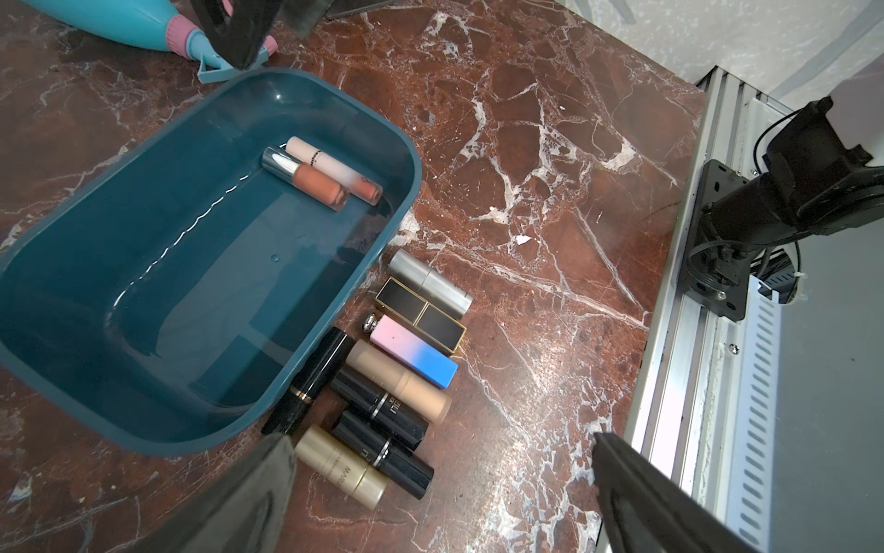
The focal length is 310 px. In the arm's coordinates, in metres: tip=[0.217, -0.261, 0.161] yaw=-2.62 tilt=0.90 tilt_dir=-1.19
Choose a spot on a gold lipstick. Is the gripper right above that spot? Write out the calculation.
Gold lipstick: at (341, 467)
Spot straight below the gripper: (405, 434)
Gap right in the image ~ -0.040 m
Gap up in the image ~ -0.018 m
Image right, in the arm's axes = (cos(yaw), sin(yaw)) = (cos(-2.62), sin(-2.62)) = (-0.867, -0.498)
Image up, in the arm's axes = (-sin(yaw), cos(yaw)) = (0.498, -0.867)
Move = gap right * image right + gap up * image up = -0.040 * (-0.867, -0.498) + (-0.018) * (0.498, -0.867) = (0.026, 0.036) m
Target = tip + move = (0.217, -0.261) + (0.026, 0.036) = (0.243, -0.225) m
Distance to move = sqrt(0.026**2 + 0.036**2) = 0.044 m
Lined up (within 0.02 m)? 0.044 >= 0.02, so no
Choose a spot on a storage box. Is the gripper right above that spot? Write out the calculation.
Storage box: at (190, 287)
Spot straight below the gripper: (405, 434)
Gap right in the image ~ -0.167 m
Gap up in the image ~ 0.096 m
Image right, in the arm's axes = (cos(yaw), sin(yaw)) = (cos(-2.62), sin(-2.62)) = (-0.867, -0.498)
Image up, in the arm's axes = (-sin(yaw), cos(yaw)) = (0.498, -0.867)
Move = gap right * image right + gap up * image up = -0.167 * (-0.867, -0.498) + 0.096 * (0.498, -0.867) = (0.193, 0.000) m
Target = tip + move = (0.217, -0.261) + (0.193, 0.000) = (0.410, -0.261) m
Distance to move = sqrt(0.193**2 + 0.000**2) = 0.193 m
Lined up (within 0.02 m)? 0.193 >= 0.02, so no
